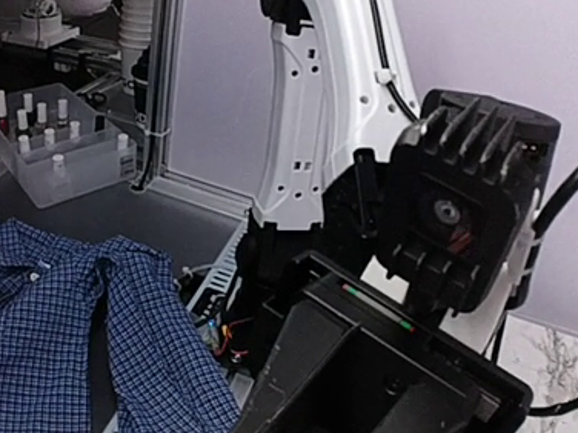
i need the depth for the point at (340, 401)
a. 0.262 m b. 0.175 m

b.

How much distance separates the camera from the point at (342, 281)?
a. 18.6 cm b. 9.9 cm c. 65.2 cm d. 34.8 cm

a.

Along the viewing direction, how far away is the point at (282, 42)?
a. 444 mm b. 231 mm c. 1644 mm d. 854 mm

a.

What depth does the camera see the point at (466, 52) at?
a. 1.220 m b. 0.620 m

b.

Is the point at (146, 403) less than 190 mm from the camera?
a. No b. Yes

a.

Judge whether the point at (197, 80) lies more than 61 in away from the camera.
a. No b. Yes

a.

